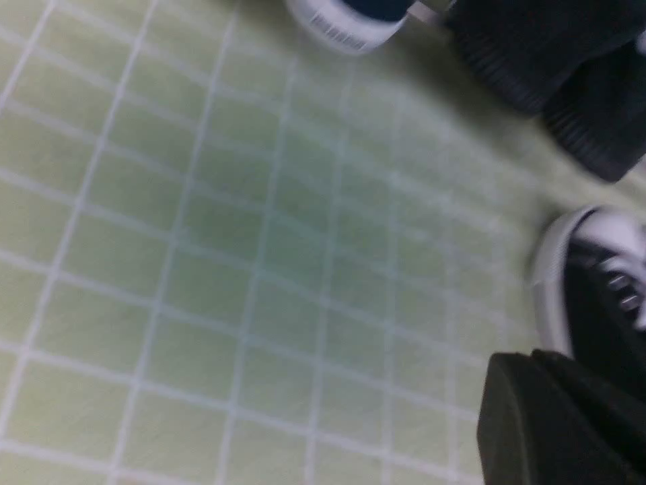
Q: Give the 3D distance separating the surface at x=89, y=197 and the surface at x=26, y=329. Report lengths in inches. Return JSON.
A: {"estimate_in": 3.0}
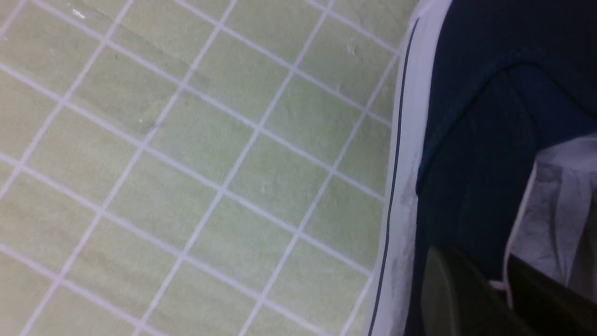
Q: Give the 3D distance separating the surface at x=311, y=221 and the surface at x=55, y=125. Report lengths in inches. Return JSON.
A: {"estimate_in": 5.9}
